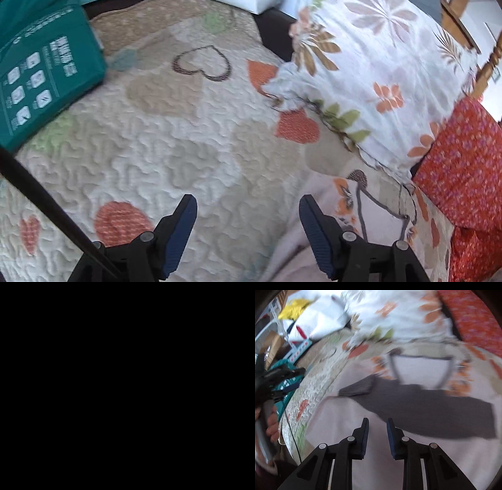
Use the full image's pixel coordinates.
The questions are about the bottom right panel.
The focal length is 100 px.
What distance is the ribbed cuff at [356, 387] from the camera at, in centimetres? 20.8 cm
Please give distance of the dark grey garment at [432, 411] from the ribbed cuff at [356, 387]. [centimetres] 16.1 cm
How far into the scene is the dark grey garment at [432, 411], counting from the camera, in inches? 5.4 in
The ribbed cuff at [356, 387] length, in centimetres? 7.9 cm
